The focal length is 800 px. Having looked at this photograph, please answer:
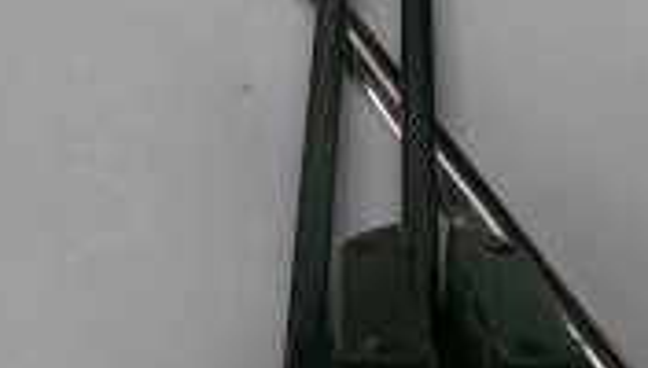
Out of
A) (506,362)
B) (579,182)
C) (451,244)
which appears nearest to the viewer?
(506,362)

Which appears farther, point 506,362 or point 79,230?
point 79,230

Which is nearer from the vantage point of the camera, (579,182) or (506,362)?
(506,362)

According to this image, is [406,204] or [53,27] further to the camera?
[53,27]

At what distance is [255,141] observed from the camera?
122mm

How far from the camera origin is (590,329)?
106mm

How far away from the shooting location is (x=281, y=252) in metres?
0.114

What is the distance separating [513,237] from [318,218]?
2.7cm

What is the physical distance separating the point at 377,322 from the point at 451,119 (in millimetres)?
52

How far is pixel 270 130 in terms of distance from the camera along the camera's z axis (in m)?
0.123

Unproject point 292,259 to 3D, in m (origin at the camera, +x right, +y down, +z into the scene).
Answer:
(-0.004, 0.011, 0.112)

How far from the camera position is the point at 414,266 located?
0.092 m

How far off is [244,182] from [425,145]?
2.7cm

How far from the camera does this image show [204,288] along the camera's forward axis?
11.2cm

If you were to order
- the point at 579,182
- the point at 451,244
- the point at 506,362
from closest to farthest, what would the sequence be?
the point at 506,362 < the point at 451,244 < the point at 579,182

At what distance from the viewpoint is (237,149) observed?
0.122 m

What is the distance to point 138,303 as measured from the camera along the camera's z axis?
0.112 metres

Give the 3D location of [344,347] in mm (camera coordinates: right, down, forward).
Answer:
(2, 15, 73)

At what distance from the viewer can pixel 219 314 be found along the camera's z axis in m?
0.110

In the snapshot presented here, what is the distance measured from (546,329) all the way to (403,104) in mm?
56

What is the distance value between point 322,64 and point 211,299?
0.041 metres

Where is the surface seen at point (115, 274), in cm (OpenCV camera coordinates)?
(-2.9, 1.3, 11.4)

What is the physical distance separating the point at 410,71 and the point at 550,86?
0.022 metres
